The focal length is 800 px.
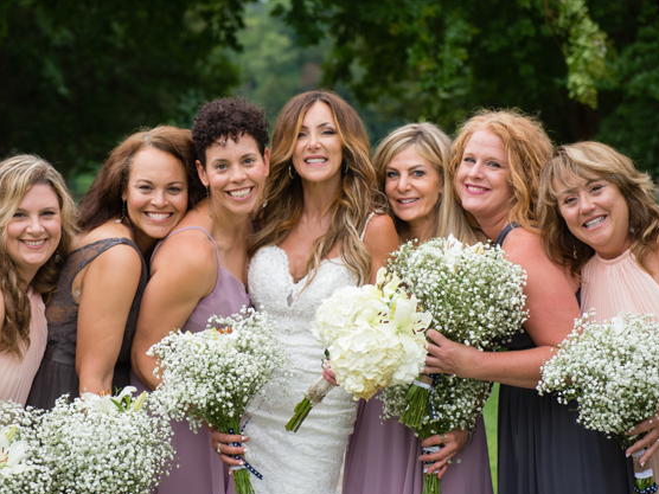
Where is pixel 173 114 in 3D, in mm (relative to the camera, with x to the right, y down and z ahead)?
(-3894, -3317, 19838)

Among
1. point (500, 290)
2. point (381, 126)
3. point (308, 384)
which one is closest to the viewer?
point (500, 290)

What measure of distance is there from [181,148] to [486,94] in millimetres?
10443

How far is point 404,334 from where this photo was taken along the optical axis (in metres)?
3.59

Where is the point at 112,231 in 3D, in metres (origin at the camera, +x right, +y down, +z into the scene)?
(-1.18, -0.08, 4.29)

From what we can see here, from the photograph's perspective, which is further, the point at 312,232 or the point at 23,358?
the point at 312,232

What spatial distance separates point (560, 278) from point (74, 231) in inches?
100

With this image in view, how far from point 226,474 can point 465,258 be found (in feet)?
5.82

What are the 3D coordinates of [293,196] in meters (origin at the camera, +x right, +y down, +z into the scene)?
(-0.22, -0.30, 4.76)

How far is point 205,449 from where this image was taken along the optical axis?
167 inches

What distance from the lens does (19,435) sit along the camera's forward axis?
3527 mm

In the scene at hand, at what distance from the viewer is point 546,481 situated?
4.01 m

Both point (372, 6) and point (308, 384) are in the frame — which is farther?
point (372, 6)

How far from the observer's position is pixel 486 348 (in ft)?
13.5

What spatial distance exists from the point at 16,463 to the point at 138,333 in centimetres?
96

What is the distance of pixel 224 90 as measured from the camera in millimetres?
18080

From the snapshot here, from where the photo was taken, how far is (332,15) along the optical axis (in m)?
10.9

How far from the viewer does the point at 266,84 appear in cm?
6881

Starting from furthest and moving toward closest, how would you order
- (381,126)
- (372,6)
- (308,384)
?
(381,126) > (372,6) > (308,384)

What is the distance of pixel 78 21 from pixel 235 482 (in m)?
12.5

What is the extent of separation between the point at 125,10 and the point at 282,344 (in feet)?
27.5

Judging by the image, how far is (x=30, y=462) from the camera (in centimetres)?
347
